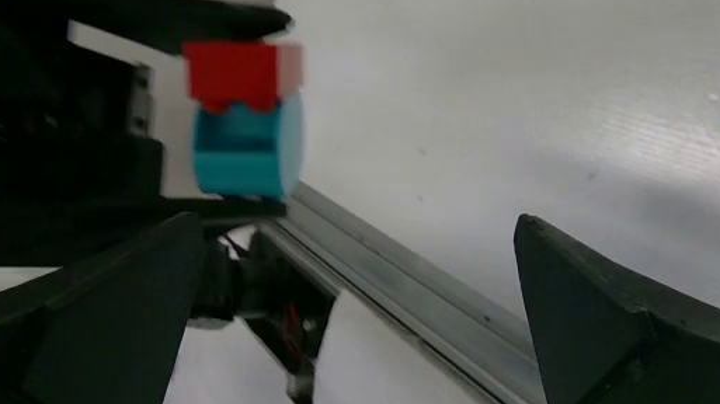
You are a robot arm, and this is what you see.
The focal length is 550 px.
Input: Should a rope on the teal-blue lego at (246, 153) be pulled leftwards to centre it in the frame?
Output: no
Input: If this photo were flipped top to bottom, which half would the red lego at (251, 73) appear in, right or left?
Output: left
Input: Suppose a check flags an error unless the teal-blue lego at (246, 153) sits left of the gripper from the camera's view. Would the check pass?
Output: yes
Input: Is a small rightward camera yaw a good way to centre the red lego at (251, 73)?
Output: no
